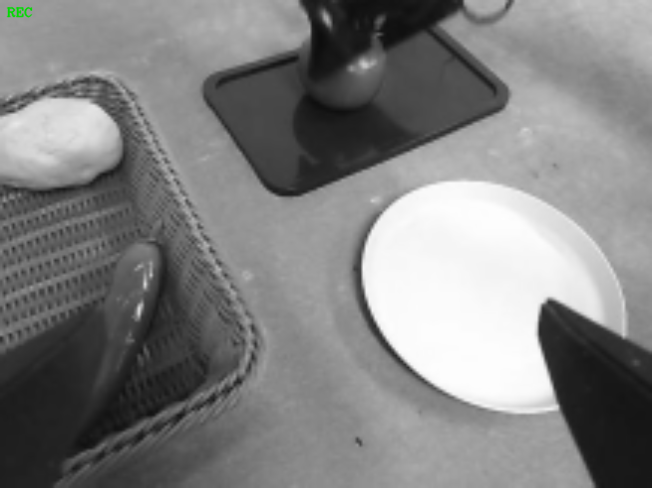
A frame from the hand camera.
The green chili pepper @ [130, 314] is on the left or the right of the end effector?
left
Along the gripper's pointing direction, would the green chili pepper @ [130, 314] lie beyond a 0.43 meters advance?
no
